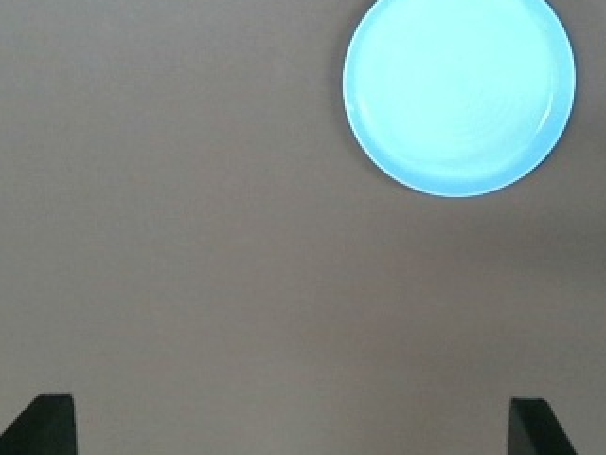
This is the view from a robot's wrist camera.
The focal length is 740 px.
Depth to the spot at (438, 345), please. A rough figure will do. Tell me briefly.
Seen from the camera, the spot at (438, 345) lies at a depth of 66 cm.
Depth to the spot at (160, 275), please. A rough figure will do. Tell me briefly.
Seen from the camera, the spot at (160, 275) lies at a depth of 67 cm.
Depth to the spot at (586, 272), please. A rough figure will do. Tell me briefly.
Seen from the camera, the spot at (586, 272) lies at a depth of 63 cm.
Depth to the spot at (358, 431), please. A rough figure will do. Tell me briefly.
Seen from the camera, the spot at (358, 431) lies at a depth of 69 cm.
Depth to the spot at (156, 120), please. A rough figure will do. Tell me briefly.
Seen from the camera, the spot at (156, 120) lies at a depth of 63 cm.
